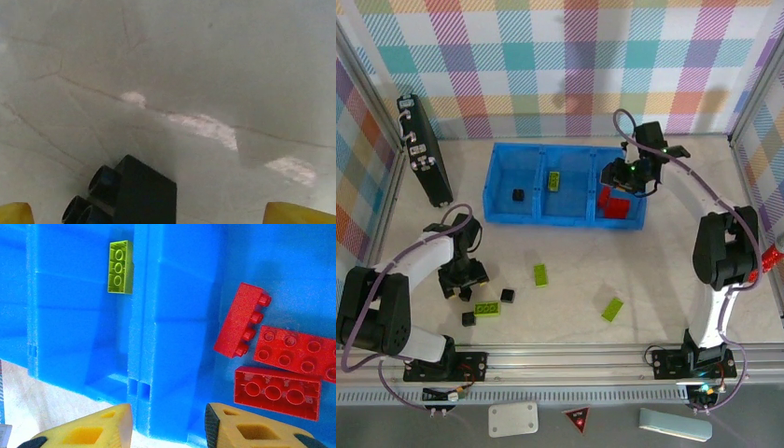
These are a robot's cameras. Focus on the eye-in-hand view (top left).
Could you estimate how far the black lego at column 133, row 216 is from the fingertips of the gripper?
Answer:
8 millimeters
